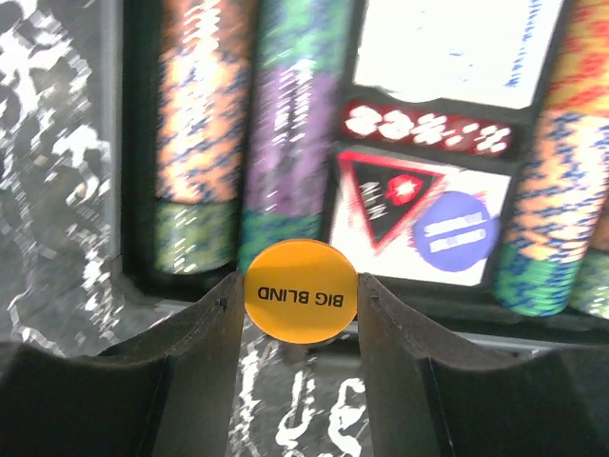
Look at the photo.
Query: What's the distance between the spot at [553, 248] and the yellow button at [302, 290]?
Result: ~14.3 centimeters.
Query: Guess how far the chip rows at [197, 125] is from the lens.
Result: ~17.1 centimeters.
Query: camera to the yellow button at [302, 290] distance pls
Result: ~14.6 centimeters.
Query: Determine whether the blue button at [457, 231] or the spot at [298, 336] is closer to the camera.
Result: The spot at [298, 336].
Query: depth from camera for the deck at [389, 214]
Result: ~20.5 centimeters.
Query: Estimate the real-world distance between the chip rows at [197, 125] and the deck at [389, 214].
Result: ~10.9 centimeters.
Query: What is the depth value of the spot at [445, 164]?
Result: ~20.2 centimeters.
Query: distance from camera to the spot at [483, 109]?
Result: ~19.4 centimeters.
